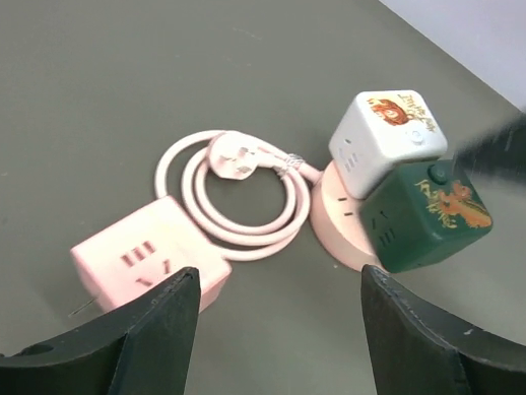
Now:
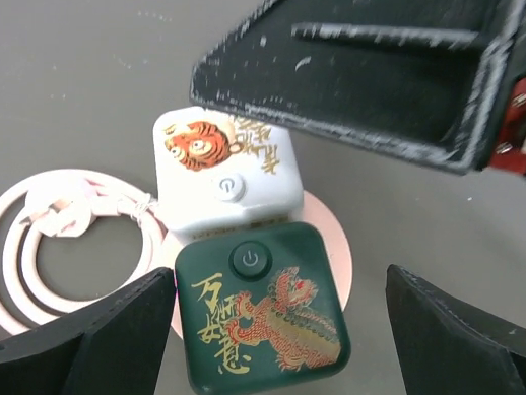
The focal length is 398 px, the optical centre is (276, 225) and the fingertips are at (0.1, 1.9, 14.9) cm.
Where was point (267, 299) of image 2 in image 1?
[452, 194]
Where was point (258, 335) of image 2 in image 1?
[454, 210]
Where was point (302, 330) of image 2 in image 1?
[472, 209]
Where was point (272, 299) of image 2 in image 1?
[454, 194]
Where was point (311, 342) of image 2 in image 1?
[478, 215]
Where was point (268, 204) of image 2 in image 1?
[434, 148]
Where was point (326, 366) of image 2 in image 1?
[487, 226]
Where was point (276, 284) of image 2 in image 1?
[453, 187]
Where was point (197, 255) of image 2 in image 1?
[410, 169]
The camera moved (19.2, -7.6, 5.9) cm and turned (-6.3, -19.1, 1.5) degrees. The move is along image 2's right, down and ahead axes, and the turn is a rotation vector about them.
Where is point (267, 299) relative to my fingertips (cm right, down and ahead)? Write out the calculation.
Same point in image 1: (452, 194)
Lens distortion: small
Without the rotation = (452, 194) rotated by (6.3, 19.1, -1.5) degrees = (650, 127)
Shift in x = 650 - 267 = 383 px
Pixels from centre = 650 - 276 = 374 px
Depth = (focal length * move right - pixels from centre * move ahead) / shift = (398 * 19.2 - 374 * 5.9) / 383 = (7641.6 - 2206.6) / 383 = 5435 / 383 = 14.2 cm
Right of the camera = (x - centre x) * depth / focal length = (267 - 276) * 14.2 / 398 = -0.3 cm
Down from the camera = (y - centre y) * depth / focal length = (299 - 225) * 14.2 / 398 = 2.6 cm
From the fingertips = (right, down, depth) - fingertips = (-0.3, 2.6, 14.2) - (0.1, 1.9, 14.9) = (-0.4, 0.7, -0.7) cm
If I closed now, would that point be between the fingertips? yes
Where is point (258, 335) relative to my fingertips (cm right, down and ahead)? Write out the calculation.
Same point in image 1: (454, 210)
Lens distortion: small
Without the rotation = (454, 210) rotated by (6.3, 19.1, -1.5) degrees = (653, 148)
Shift in x = 653 - 258 = 395 px
Pixels from centre = 653 - 276 = 377 px
Depth = (focal length * move right - pixels from centre * move ahead) / shift = (398 * 19.2 - 377 * 5.9) / 395 = (7641.6 - 2224.3) / 395 = 5417.3 / 395 = 13.7 cm
Right of the camera = (x - centre x) * depth / focal length = (258 - 276) * 13.7 / 398 = -0.6 cm
Down from the camera = (y - centre y) * depth / focal length = (335 - 225) * 13.7 / 398 = 3.8 cm
From the fingertips = (right, down, depth) - fingertips = (-0.6, 3.8, 13.7) - (0.1, 1.9, 14.9) = (-0.7, 1.9, -1.2) cm
If I closed now, would that point be between the fingertips? yes
